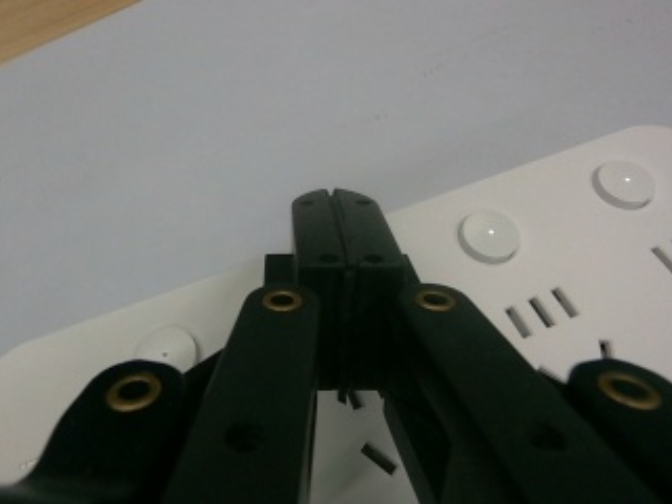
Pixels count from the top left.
What's farther from the viewpoint: point (91, 288) or the power strip at pixel (589, 274)?
The more distant is point (91, 288).
Say which is nearer to the lens: point (641, 358) or point (45, 192).
It's point (641, 358).
what is distance between the power strip at pixel (589, 274) and point (620, 255)
(in centimetres)
Roughly 1.1 centimetres.
What's the camera's distance to point (620, 255)? (in centimetres)
I'd say 12.1 centimetres.
Along the viewing direction, how far away is the round button at pixel (490, 236)? (in centimetres)
Looks like 12.0 centimetres.
Can you tell how far point (561, 133) is from the camera? (in centimetres)
Its depth is about 18.8 centimetres.
What distance separates point (366, 349) from the camera? (in centimetres)
Approximately 8.6 centimetres.
How far is it from the round button at pixel (490, 236) over to point (641, 358)? (in centimetres)
Somewhere around 4.2 centimetres.
